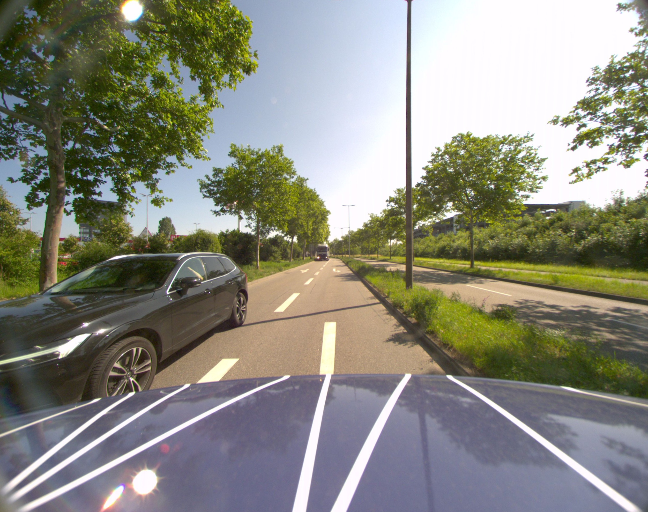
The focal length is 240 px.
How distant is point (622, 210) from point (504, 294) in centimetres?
2486

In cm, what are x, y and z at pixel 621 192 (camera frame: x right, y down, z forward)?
(3071, -649, 2364)

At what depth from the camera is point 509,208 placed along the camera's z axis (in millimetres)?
16161

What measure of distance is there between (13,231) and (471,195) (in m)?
31.7

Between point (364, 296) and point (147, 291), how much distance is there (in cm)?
663

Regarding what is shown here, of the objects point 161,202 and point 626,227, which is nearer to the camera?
point 161,202

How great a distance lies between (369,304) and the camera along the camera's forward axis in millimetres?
7554

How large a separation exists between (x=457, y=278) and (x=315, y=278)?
9.52 m

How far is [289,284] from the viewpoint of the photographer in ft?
43.7

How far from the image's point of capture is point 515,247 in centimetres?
2879

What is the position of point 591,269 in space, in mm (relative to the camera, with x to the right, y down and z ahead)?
(20921, 1070, 17949)

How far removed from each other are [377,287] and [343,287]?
3677 mm

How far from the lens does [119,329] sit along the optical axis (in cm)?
243

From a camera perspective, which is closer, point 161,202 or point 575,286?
point 161,202

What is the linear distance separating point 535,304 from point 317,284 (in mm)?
9035

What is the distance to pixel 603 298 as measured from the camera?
812 cm

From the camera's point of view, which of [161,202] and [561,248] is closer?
[161,202]

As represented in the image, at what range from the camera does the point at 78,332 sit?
222 cm

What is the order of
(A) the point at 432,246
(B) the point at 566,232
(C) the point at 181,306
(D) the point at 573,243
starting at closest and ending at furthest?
(C) the point at 181,306 < (D) the point at 573,243 < (B) the point at 566,232 < (A) the point at 432,246

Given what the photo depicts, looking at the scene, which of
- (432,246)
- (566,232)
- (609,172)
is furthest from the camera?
(432,246)

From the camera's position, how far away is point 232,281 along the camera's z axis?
521 cm

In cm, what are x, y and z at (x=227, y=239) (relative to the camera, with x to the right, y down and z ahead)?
(-1178, -203, 2908)

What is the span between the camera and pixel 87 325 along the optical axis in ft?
7.71
